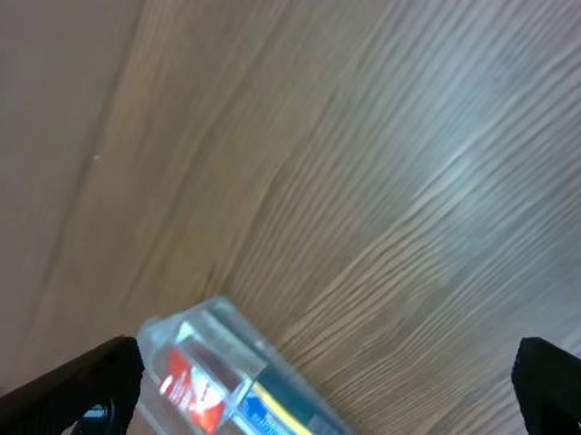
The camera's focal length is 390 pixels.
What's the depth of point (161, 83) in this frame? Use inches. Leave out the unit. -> 18.6
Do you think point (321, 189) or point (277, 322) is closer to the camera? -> point (321, 189)
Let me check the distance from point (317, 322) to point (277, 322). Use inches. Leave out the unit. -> 2.1
